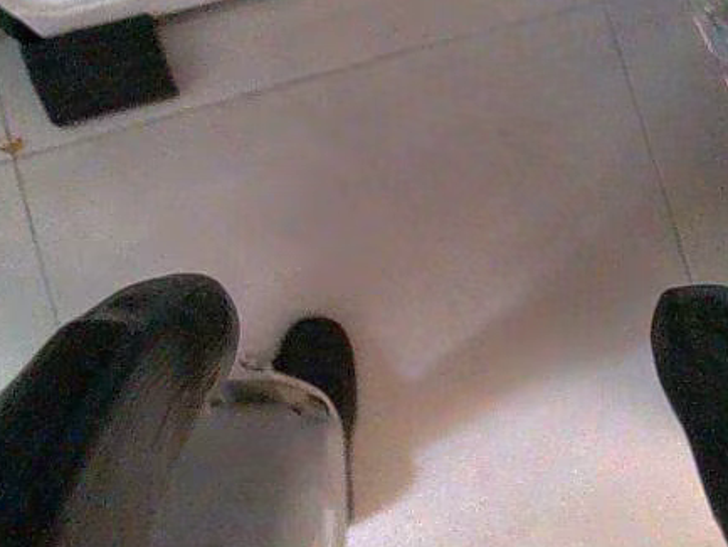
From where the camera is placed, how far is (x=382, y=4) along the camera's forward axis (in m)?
0.589

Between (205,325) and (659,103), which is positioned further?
(659,103)

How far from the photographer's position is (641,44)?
2.006 ft

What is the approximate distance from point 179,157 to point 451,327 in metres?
0.286

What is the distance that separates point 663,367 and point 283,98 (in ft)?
1.767

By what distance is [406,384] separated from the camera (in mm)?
620

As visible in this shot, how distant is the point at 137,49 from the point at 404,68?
0.232m

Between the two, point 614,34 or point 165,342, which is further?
point 614,34

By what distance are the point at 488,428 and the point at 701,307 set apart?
55.5 cm

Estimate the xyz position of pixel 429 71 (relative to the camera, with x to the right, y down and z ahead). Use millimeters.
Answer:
(60, -182, 603)

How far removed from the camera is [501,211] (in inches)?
24.33

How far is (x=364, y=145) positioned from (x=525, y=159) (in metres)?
0.149

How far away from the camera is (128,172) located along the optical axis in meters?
0.598

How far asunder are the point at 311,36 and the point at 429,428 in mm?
365

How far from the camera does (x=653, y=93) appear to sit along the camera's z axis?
2.017ft

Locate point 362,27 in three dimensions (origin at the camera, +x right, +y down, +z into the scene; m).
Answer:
(-0.001, -0.217, 0.591)

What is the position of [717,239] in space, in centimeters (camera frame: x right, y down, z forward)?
(33.0, -3.1, 62.3)

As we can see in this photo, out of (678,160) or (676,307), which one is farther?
(678,160)

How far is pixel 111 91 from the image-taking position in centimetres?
58.1

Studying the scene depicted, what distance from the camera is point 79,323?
0.251 ft

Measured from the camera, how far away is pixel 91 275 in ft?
1.991
